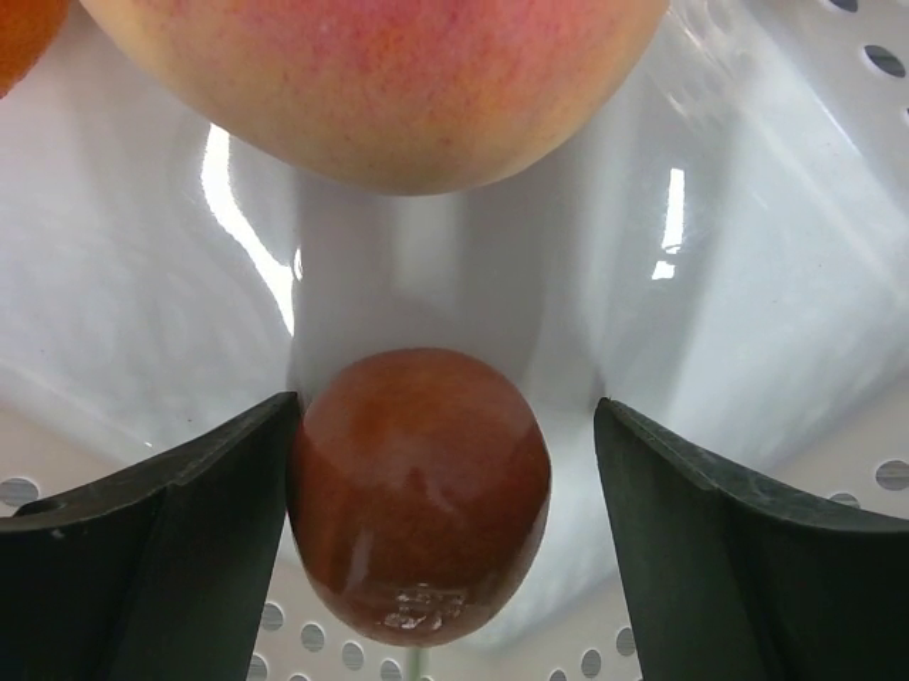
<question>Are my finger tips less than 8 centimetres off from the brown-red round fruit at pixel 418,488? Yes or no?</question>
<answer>Yes.</answer>
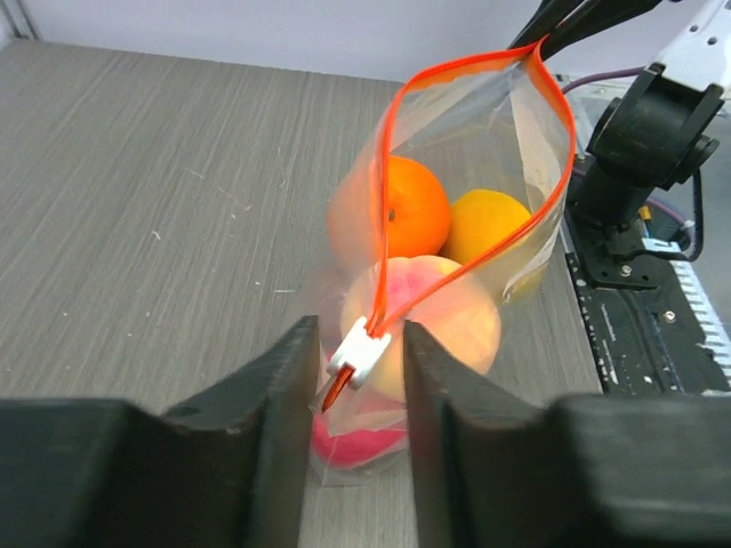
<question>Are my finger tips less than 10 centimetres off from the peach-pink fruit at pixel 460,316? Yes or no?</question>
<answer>Yes.</answer>
